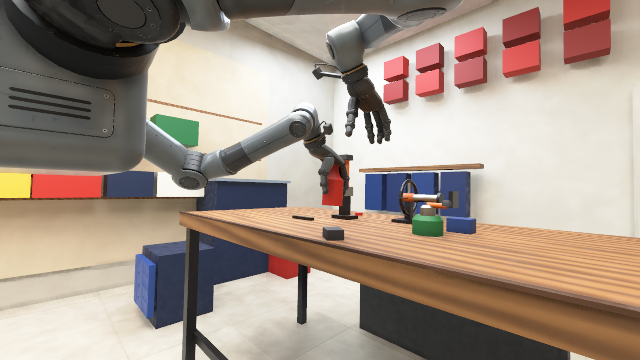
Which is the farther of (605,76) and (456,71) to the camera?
(456,71)

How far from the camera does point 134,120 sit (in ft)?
1.03

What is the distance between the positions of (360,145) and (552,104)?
2382mm

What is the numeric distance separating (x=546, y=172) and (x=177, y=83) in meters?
4.00

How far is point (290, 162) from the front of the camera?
411.2cm

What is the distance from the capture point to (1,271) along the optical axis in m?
2.06

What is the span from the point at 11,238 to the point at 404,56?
4.46 m

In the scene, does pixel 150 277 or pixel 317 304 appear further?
pixel 317 304

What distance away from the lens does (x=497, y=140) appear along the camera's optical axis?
304.2 cm

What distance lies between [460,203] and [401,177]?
0.79m

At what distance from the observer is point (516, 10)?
296.1cm

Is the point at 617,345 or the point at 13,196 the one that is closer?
the point at 617,345

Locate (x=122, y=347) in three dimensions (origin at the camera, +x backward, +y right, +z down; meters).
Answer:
(-1.639, -1.204, 1.021)

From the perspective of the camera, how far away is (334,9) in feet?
0.90

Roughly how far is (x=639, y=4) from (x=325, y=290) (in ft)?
12.39

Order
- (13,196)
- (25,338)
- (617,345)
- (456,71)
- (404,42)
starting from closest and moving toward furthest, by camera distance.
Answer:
(617,345)
(25,338)
(13,196)
(456,71)
(404,42)

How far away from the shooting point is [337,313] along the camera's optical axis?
2.14m

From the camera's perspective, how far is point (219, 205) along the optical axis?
274.5 centimetres

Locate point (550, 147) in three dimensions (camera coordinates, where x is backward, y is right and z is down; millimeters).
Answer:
(-2717, 2329, -328)

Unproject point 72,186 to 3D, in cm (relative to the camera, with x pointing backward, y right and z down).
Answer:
(-216.1, -198.9, 5.2)

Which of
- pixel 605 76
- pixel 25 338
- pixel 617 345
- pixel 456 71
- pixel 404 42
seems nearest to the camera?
pixel 617 345

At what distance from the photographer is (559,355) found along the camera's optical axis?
1179 millimetres

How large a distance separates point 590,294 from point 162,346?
2051 mm
